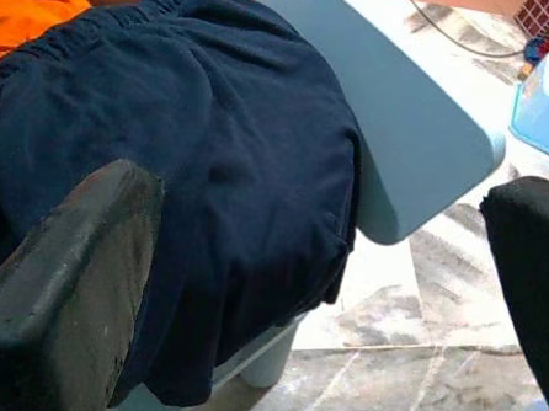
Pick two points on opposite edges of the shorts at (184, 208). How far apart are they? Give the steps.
Physical size ~ 29.2 cm
Opposite edges: (48, 31), (274, 326)
Size in the image = sqrt((274 - 48)**2 + (326 - 31)**2) = 372 px
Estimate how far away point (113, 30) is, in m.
0.396
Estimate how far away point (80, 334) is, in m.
0.066
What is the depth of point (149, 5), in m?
0.460
